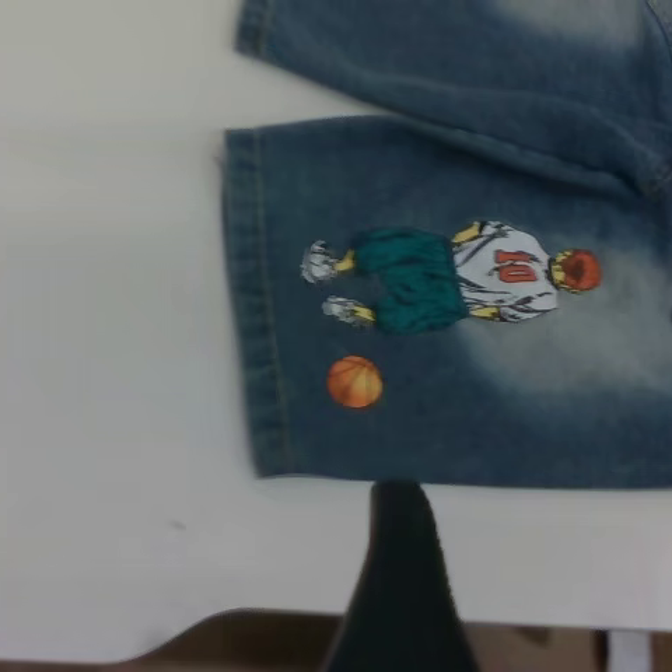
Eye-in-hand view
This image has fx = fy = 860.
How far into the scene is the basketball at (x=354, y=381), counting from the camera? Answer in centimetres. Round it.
39 centimetres
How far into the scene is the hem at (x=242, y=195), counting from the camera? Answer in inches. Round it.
17 inches
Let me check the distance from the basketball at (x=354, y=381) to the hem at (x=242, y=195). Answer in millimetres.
114 millimetres
